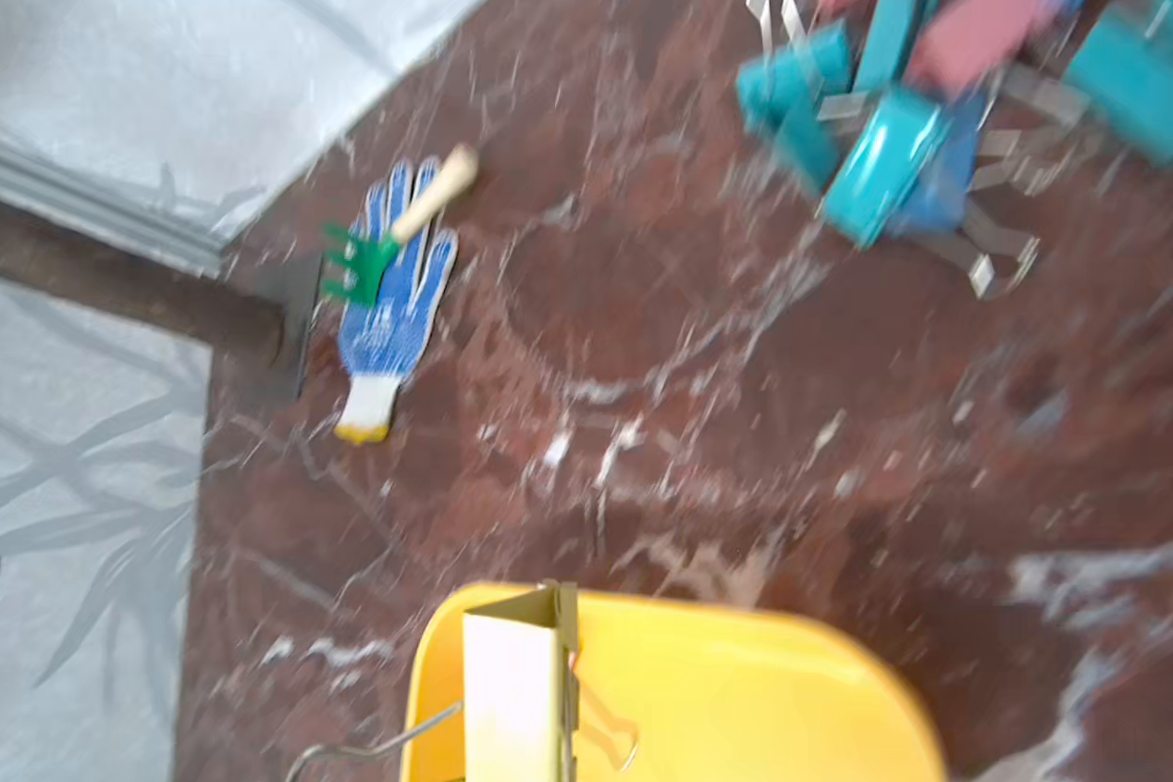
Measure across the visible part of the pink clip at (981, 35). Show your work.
True size ≈ 3.0 cm
Opposite edges: (954, 0), (1002, 63)
Apparent size = √((1002 - 954)² + (63 - 0)²) = 79 px
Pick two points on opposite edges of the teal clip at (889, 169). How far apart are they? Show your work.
True size ≈ 2.8 cm
Opposite edges: (854, 147), (913, 185)
Apparent size = √((913 - 854)² + (185 - 147)²) = 70 px
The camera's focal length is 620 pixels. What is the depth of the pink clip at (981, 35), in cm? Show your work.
Distance from the camera = focal length · true size / apparent size = 620 · 3.0 / 79 = 23.5 cm
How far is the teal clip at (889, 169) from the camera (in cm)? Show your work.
Distance from the camera = focal length · true size / apparent size = 620 · 2.8 / 70 = 24.8 cm
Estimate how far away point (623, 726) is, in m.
0.32
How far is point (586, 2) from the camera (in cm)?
42.3
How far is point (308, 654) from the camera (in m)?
0.52
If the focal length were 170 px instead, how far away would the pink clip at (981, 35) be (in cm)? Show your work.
Distance from the camera = focal length · true size / apparent size = 170 · 3.0 / 79 = 6.5 cm
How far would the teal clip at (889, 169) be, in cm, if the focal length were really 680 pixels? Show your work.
Distance from the camera = focal length · true size / apparent size = 680 · 2.8 / 70 = 27.2 cm
